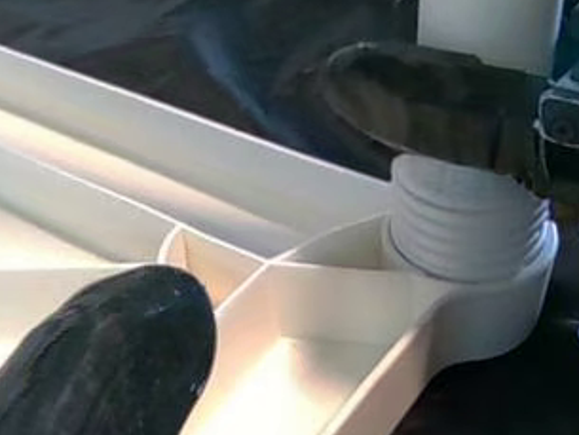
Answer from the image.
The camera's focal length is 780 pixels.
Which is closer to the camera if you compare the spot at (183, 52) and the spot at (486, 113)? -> The spot at (486, 113)
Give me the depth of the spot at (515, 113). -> 17.0 centimetres
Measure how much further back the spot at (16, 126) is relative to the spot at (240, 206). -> 5.4 centimetres
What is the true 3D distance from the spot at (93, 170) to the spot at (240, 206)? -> 6.5 centimetres
